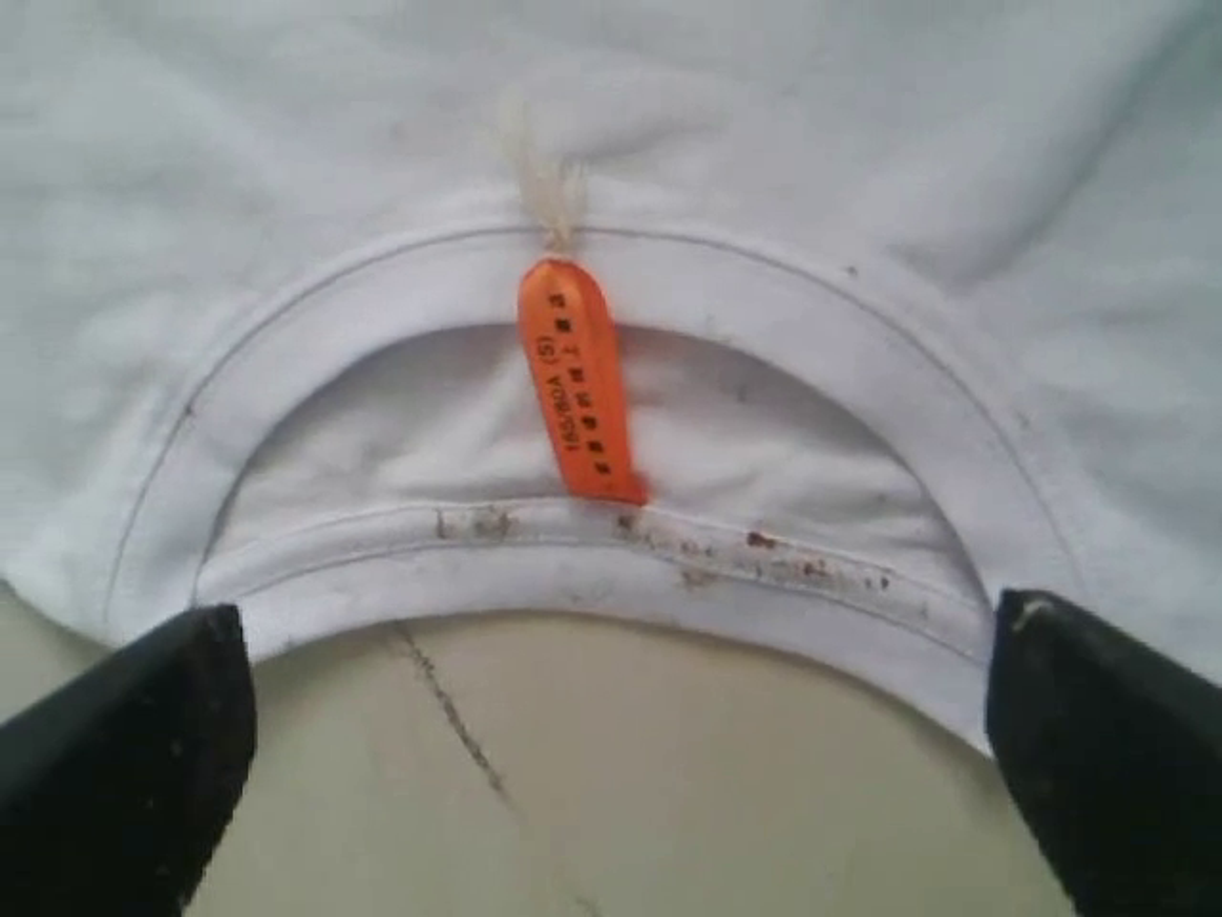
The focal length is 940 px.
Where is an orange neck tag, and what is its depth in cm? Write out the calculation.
Position in the image: (566, 329)
Edge pixels: (546, 258), (617, 500)
Apparent span = √((617 - 546)² + (500 - 258)²) = 252 px
Physical span ≈ 5.1 cm
Depth = focal length · physical span / apparent span = 940 · 5.1 / 252 = 19.0 cm
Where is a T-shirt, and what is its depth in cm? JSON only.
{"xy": [902, 243], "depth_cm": 17.3}
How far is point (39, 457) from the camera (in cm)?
23.2
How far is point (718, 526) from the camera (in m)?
0.19
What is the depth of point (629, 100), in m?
0.18
